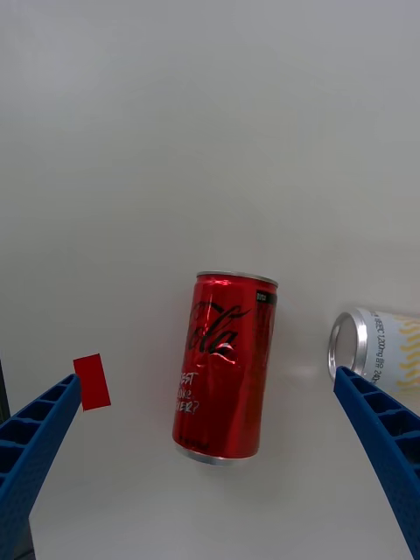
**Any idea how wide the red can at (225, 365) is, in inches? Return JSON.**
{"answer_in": 1.9}

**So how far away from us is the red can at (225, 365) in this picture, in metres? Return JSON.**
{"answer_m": 0.188}

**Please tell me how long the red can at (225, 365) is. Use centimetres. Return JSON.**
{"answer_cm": 10.0}

